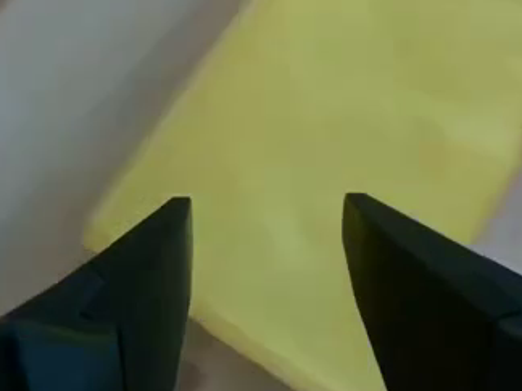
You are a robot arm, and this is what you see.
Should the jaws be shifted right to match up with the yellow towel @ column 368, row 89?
Yes.
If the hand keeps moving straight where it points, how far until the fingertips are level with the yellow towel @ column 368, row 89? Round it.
4 inches.
